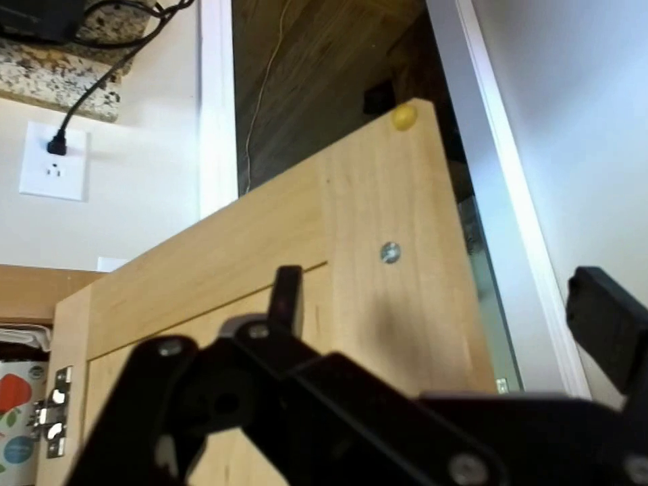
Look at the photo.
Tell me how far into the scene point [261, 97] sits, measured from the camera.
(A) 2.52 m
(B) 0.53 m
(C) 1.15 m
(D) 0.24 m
A
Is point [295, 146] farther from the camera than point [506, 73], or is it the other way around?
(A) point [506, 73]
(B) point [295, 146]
B
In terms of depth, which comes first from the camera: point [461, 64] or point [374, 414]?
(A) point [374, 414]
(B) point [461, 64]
A
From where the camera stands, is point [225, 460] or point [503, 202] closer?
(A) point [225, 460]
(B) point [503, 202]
A
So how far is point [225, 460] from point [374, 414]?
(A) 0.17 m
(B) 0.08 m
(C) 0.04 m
A
